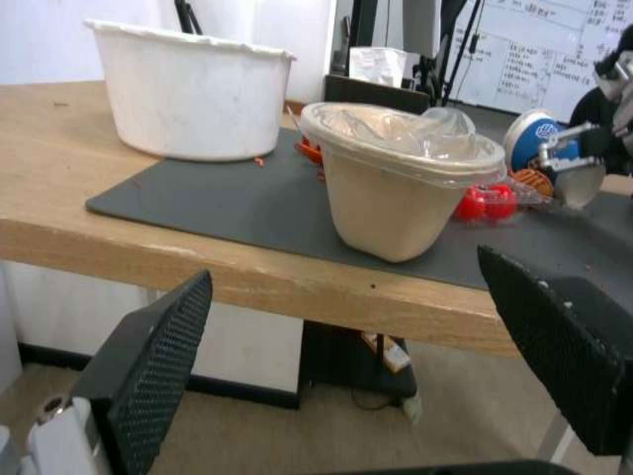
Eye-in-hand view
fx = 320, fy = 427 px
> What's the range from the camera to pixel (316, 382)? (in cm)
118.0 centimeters
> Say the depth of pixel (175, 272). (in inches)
7.7 inches
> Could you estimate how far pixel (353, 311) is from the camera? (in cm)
19.3 centimeters
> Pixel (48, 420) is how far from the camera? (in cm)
6.3 centimeters
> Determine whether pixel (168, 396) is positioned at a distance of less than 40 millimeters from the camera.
No
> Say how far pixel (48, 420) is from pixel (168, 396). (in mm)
28 millimeters
